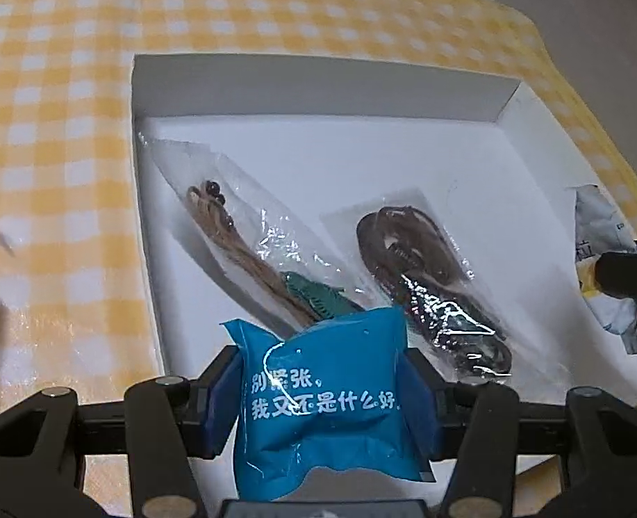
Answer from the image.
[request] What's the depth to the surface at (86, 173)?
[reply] The depth is 11.2 inches.
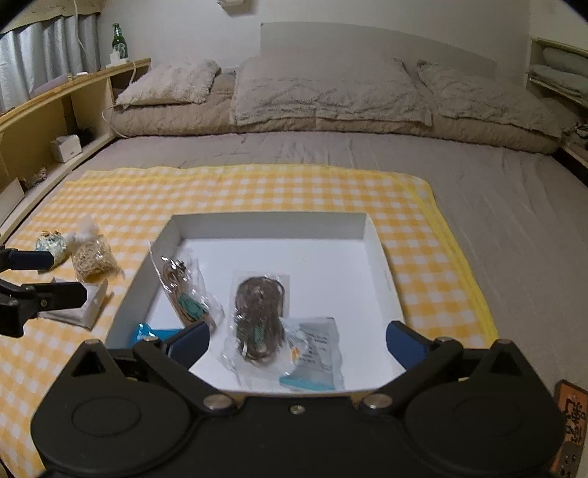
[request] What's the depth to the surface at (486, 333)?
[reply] The depth is 11.7 inches.
